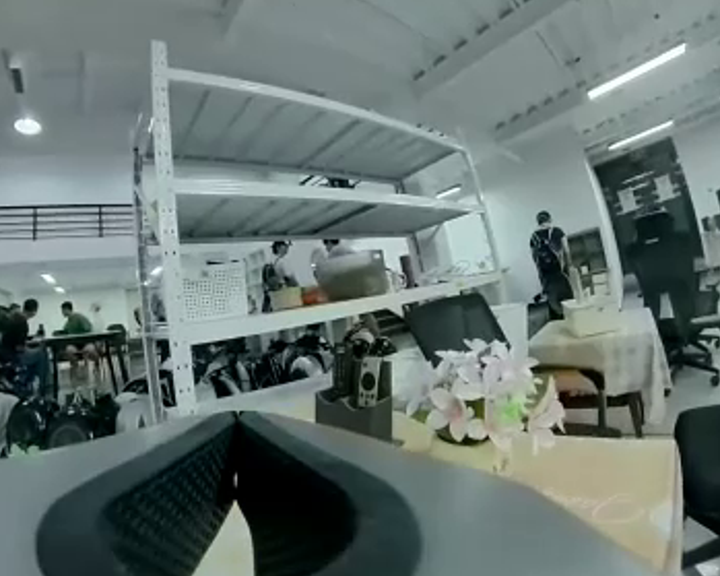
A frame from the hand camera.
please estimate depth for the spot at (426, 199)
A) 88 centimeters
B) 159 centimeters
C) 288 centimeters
B
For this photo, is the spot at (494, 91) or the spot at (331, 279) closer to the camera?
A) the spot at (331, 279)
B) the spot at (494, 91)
A
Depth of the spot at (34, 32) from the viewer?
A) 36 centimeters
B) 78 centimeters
B
